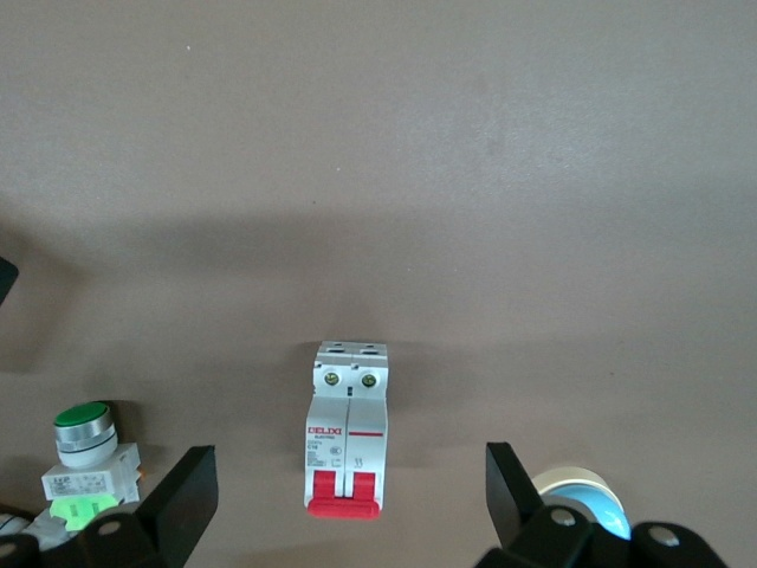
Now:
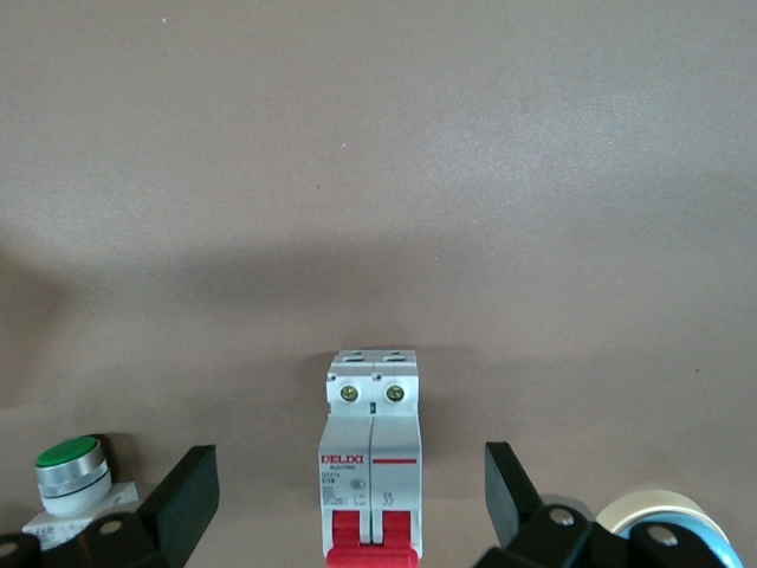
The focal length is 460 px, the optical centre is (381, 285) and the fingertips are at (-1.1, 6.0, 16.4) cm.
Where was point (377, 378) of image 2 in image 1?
[355, 367]
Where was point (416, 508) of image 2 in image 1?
[380, 470]
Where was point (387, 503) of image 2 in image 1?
[357, 466]
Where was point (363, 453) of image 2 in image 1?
[341, 427]
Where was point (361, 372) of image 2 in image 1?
[342, 362]
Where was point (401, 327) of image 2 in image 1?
[375, 323]
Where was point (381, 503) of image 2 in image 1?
[353, 466]
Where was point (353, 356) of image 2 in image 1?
[334, 347]
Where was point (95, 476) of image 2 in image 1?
[104, 437]
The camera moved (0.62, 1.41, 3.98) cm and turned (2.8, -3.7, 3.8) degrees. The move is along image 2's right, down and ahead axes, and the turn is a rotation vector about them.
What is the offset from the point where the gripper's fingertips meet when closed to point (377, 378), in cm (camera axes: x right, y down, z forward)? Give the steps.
Same point in image 1: (355, 367)
Lens distortion: small
Corrected for the turn = (355, 367) rotated by (-2.8, 3.7, -3.8) degrees = (391, 391)
Shift in x = 391 - 377 = 14 px
Pixels from centre = 391 - 381 = 10 px
Depth = (focal length * move right - pixels from centre * move ahead) / shift = (460 * 0.62 - 10 * 3.98) / 14 = (285.2 - 39.8) / 14 = 245.4 / 14 = 17.5 cm
Right of the camera = (x - centre x) * depth / focal length = (377 - 381) * 17.5 / 460 = -0.2 cm
Down from the camera = (y - centre y) * depth / focal length = (378 - 285) * 17.5 / 460 = 3.5 cm
From the fingertips = (right, down, depth) - fingertips = (-0.2, 3.5, 17.5) - (-1.1, 6.0, 16.4) = (0.9, -2.5, 1.1) cm
Would closing now pinch that exact spot? no
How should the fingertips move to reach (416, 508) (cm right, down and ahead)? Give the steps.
Same point in image 1: (380, 470)
Lens distortion: small, but the shift is too small to rely on once the turn is undone
Estimated depth ~ 15.9 cm
Right of the camera = (x - centre x) * depth / focal length = (416 - 381) * 15.9 / 460 = 1.2 cm
Down from the camera = (y - centre y) * depth / focal length = (508 - 285) * 15.9 / 460 = 7.7 cm
From the fingertips = (right, down, depth) - fingertips = (1.2, 7.7, 15.9) - (-1.1, 6.0, 16.4) = (2.3, 1.7, -0.5) cm
Would closing now pinch that exact spot? maybe
